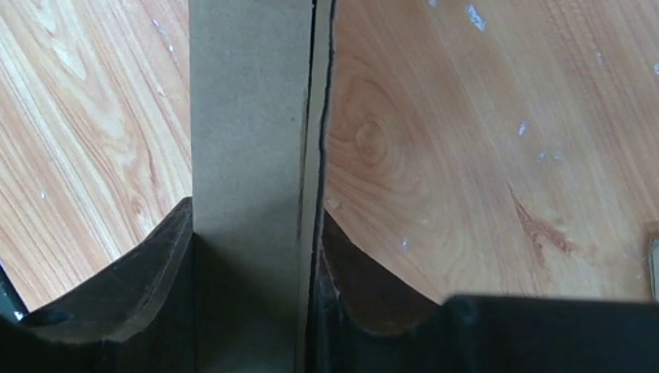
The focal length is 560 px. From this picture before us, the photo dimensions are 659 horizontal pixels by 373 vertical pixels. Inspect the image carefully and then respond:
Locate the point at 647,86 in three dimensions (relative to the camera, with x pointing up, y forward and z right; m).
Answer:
(0.030, 0.177, 0.093)

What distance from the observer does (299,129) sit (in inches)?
3.94

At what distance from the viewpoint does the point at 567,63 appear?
17.7 centimetres

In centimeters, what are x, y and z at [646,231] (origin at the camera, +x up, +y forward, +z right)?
(-1.4, 19.2, 9.8)

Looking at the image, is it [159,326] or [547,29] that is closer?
[159,326]

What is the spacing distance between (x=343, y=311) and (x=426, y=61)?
0.123 metres

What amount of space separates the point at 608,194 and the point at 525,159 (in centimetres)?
2.7

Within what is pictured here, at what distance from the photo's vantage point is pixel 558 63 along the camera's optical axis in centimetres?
17.7

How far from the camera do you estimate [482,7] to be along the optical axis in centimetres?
17.4

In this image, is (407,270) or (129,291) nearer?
(129,291)

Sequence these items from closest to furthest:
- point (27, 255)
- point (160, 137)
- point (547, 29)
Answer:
point (547, 29) → point (160, 137) → point (27, 255)

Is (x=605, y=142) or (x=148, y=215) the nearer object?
(x=605, y=142)

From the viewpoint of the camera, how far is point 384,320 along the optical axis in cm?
7.3

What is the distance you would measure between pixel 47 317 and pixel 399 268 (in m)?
0.150

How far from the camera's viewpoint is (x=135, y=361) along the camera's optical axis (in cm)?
6.2

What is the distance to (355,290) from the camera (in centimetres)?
8.6

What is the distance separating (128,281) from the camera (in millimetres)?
86

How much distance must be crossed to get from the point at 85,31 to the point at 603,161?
0.178 meters

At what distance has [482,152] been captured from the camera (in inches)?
7.42

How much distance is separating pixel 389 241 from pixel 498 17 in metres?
0.081

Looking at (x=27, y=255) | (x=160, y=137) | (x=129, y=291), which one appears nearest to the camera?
(x=129, y=291)

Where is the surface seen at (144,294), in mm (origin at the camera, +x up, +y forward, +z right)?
(-16, 81, -27)

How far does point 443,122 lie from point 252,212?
98 mm
